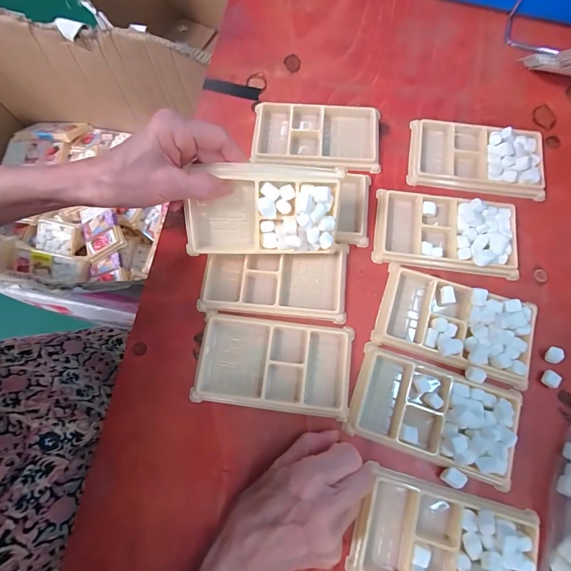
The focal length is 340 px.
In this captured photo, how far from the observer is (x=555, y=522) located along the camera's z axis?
0.873 feet

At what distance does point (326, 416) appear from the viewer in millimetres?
295

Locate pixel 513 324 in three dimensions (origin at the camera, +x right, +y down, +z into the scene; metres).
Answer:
(0.198, 0.034, 0.297)

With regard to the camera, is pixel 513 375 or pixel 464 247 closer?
pixel 513 375

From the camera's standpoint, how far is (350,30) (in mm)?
429

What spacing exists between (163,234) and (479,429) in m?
0.337

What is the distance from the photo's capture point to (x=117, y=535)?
0.270 metres

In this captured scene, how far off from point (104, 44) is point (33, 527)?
2.119 ft

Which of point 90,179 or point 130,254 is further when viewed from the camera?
point 130,254

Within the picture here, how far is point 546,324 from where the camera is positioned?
1.047 ft

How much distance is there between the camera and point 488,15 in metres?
0.432

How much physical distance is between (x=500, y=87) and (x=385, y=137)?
153 mm

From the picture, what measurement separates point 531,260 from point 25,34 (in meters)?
0.804

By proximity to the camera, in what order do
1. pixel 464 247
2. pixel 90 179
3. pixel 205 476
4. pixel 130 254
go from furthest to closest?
pixel 130 254 > pixel 464 247 > pixel 205 476 > pixel 90 179

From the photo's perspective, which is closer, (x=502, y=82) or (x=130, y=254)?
(x=502, y=82)

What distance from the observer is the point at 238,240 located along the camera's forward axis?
31.5cm

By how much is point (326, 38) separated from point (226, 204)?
28.6cm

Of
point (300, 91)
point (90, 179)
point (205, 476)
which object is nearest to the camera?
point (90, 179)

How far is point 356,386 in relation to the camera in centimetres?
30.4

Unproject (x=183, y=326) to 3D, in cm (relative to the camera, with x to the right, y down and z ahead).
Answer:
(-9.6, 3.8, 32.1)

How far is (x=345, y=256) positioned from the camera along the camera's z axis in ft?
1.117

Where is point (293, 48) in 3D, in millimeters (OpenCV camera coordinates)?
(10, -290, 419)

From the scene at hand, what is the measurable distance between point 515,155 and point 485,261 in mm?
130
